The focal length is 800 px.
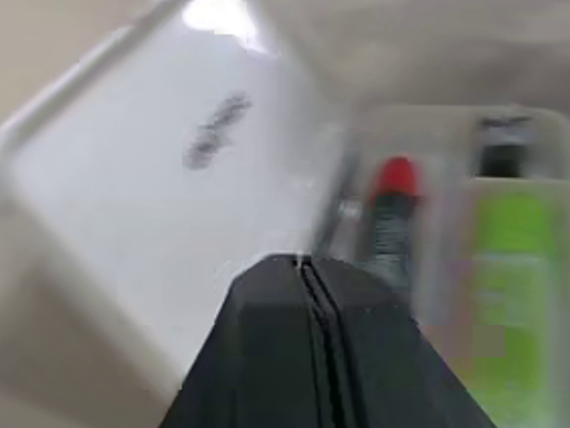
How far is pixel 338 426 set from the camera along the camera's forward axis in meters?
0.06

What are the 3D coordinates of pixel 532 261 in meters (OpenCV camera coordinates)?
(0.072, 0.014, 0.236)

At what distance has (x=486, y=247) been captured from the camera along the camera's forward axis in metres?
0.24

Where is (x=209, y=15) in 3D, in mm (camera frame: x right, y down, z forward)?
(-24, -63, 254)

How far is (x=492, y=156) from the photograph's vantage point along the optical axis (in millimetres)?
298

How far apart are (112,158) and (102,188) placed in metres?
0.01

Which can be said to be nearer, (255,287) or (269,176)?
(255,287)

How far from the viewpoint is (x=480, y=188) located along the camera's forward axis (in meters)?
0.27

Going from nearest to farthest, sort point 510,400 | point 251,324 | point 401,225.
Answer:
point 251,324, point 510,400, point 401,225

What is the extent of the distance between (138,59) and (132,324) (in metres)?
0.08

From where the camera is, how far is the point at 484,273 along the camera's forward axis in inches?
9.13

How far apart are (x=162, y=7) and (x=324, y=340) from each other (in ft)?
0.58

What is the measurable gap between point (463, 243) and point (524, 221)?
0.074 ft

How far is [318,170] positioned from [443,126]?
0.08 meters

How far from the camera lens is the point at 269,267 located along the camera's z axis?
0.285 ft

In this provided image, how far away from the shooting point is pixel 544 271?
0.23 metres

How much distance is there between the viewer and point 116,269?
0.590 ft

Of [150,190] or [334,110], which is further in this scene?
[334,110]

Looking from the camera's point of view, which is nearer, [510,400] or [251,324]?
[251,324]

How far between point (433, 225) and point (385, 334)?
0.19 m

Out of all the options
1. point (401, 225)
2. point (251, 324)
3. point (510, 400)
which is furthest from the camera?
point (401, 225)

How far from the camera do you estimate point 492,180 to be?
27.6cm

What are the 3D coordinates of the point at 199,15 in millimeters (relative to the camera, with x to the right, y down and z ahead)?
(-27, -62, 249)
